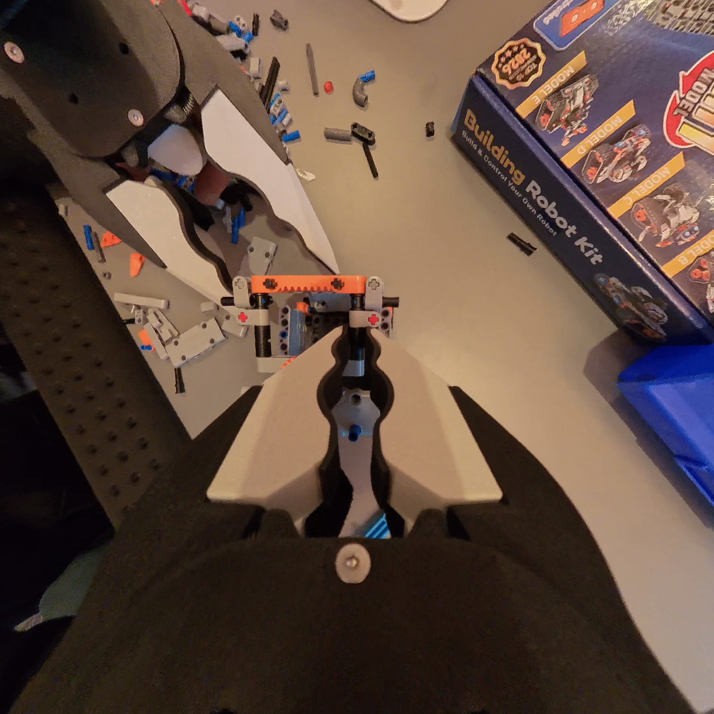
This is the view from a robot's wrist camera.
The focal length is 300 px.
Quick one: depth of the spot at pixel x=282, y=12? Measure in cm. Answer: 27.4 cm
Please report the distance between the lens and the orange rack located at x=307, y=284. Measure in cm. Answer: 14.1 cm
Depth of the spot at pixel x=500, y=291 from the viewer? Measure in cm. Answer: 24.8 cm
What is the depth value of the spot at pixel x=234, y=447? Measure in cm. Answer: 7.3 cm
